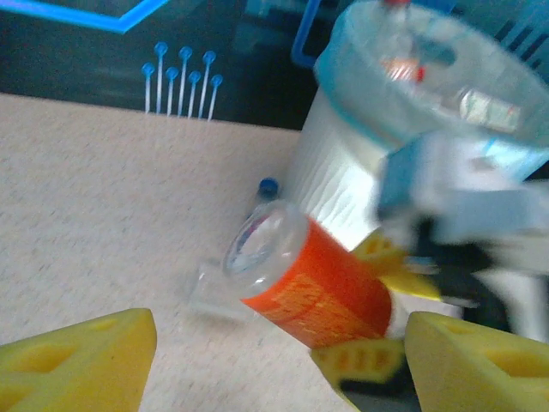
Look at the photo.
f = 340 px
If the screen darkens row by row starting at the top, which of the orange bottle at <322, 292> or the blue-capped bottle at <264, 190> goes dark first?
the blue-capped bottle
At a constant speed, which of the blue-capped bottle at <264, 190> or the orange bottle at <322, 292> would the camera reach later if heading straight for it?
the blue-capped bottle
If someone wrongly assumed the orange bottle at <322, 292> and the blue-capped bottle at <264, 190> were equally far from the camera, would they underestimate or overestimate how big the orange bottle at <322, 292> is compared with the blue-capped bottle at <264, 190>?
overestimate
